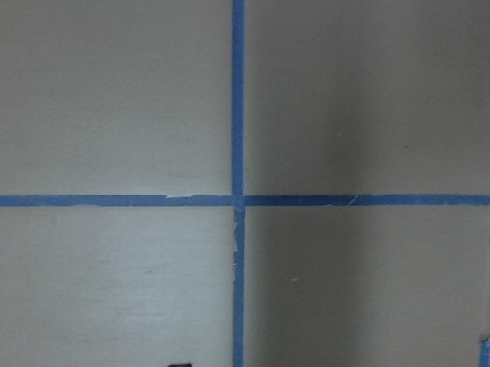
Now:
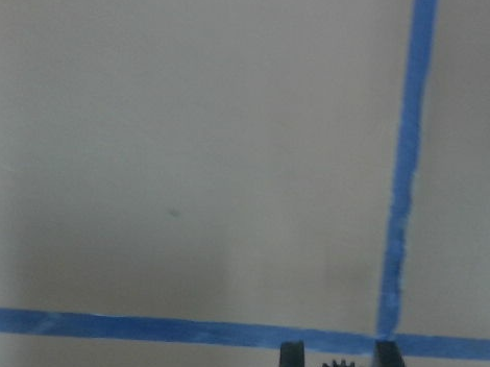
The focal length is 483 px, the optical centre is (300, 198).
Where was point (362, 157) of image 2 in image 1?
[486, 114]
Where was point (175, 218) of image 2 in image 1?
[406, 149]
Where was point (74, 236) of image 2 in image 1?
[364, 161]
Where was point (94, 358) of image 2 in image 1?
[373, 215]
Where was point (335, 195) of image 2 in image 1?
[475, 133]
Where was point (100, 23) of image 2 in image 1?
[372, 67]
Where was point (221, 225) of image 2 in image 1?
[426, 151]
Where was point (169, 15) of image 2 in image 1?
[400, 60]
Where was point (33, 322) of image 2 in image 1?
[348, 201]
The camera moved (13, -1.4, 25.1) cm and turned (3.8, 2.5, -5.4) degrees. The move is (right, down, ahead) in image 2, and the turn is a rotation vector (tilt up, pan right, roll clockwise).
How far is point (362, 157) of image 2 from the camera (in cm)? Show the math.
Same point in image 1: (486, 114)
Lens distortion: small
Without the rotation = (486, 114) rotated by (-3.8, -2.5, 5.4) degrees = (466, 164)
Parallax in x = 466 - 362 = 104 px
Pixels from centre = 466 - 300 = 166 px
Depth = (focal length · move right - pixels from centre · move ahead) / parallax = (483 · 13 - 166 · 25.1) / 104 = (6279 - 4166.6) / 104 = 2112.4 / 104 = 20.3 cm
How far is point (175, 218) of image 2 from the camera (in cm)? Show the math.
Same point in image 1: (406, 149)
Lens distortion: small
Without the rotation = (406, 149) rotated by (-3.8, -2.5, 5.4) degrees = (386, 190)
Parallax in x = 386 - 175 = 211 px
Pixels from centre = 386 - 300 = 86 px
Depth = (focal length · move right - pixels from centre · move ahead) / parallax = (483 · 13 - 86 · 25.1) / 211 = (6279 - 2158.6) / 211 = 4120.4 / 211 = 19.5 cm
